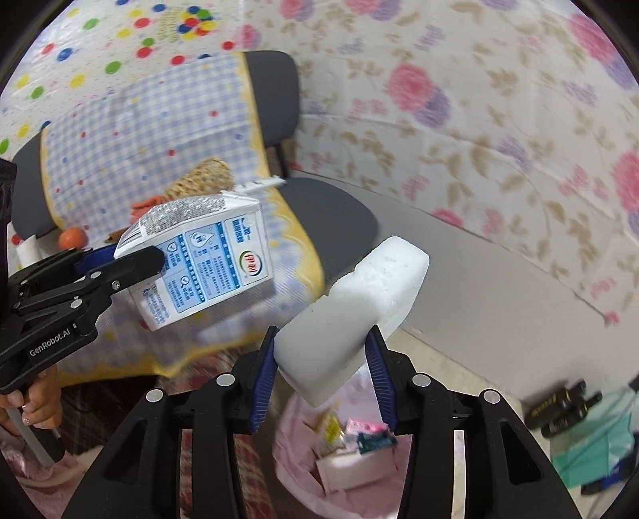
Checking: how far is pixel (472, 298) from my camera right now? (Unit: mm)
524 mm.
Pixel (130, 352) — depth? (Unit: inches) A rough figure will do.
9 in.
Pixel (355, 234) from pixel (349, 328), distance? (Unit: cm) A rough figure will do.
24 cm.
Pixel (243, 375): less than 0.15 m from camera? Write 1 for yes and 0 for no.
1
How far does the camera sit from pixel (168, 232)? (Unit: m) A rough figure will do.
0.13 m.
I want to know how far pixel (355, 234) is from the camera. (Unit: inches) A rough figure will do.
13 in.
